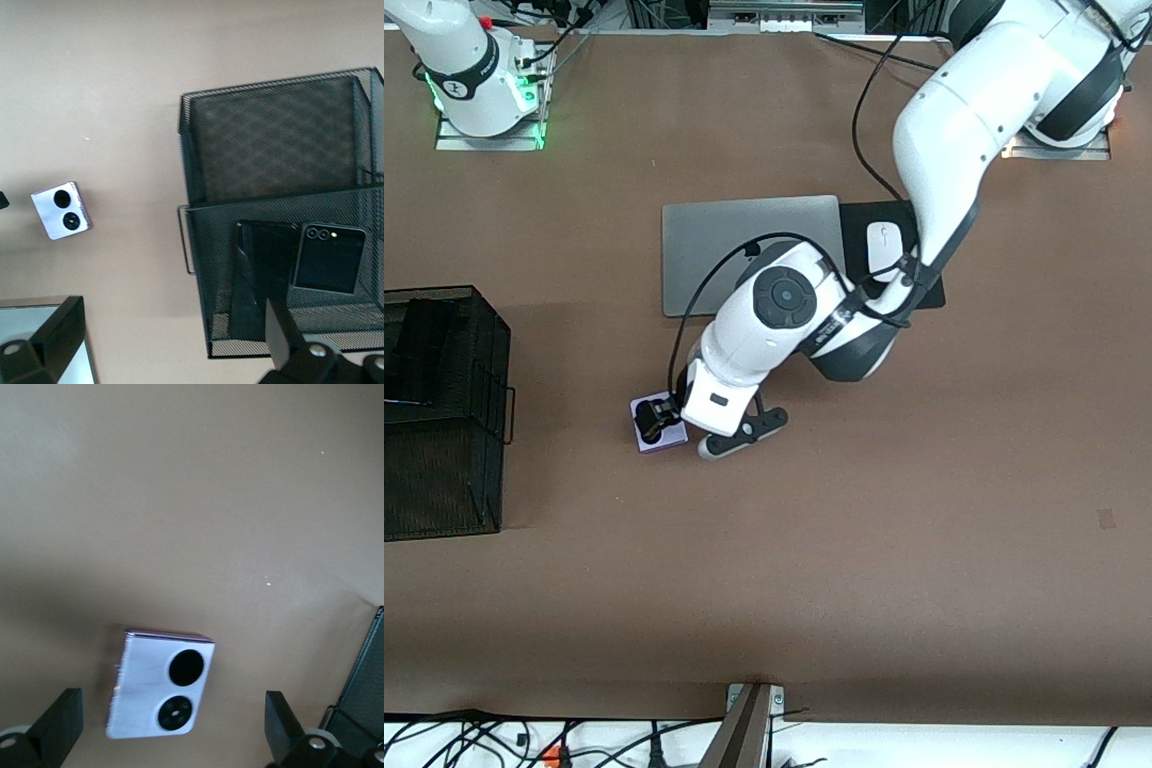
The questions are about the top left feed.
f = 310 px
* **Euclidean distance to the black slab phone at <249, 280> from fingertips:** 231 millimeters
